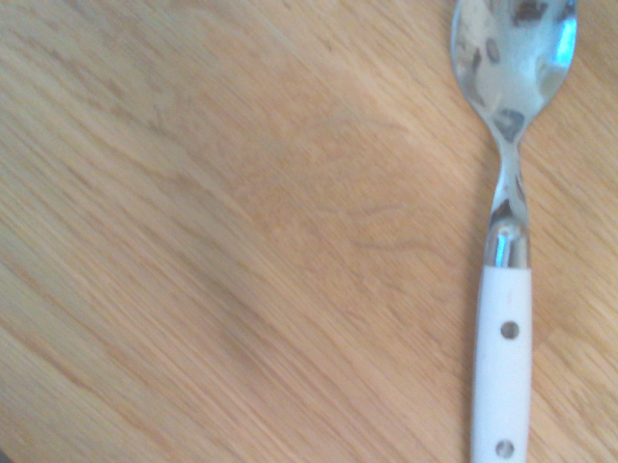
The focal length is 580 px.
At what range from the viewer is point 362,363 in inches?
7.75

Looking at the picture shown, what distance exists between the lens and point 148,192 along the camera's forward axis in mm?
193

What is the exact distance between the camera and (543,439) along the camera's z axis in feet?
0.649

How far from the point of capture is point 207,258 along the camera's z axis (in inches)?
7.64

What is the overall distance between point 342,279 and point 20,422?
0.385 ft

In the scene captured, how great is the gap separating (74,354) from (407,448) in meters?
0.115

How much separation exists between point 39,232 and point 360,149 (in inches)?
4.29

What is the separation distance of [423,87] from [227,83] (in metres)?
0.064

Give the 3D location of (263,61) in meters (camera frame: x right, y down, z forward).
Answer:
(-0.015, -0.053, 0.190)

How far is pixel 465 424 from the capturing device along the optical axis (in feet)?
0.652

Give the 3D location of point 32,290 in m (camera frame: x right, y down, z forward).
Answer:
(-0.092, 0.021, 0.195)

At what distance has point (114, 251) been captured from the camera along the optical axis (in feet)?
0.638

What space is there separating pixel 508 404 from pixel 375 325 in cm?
4.8

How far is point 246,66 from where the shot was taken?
19.0 centimetres

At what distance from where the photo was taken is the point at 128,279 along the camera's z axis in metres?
0.195

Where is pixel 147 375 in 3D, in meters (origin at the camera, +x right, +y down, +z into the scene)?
(-0.055, 0.050, 0.197)

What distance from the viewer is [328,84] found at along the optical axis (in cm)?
19.1

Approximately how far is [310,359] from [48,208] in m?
0.099
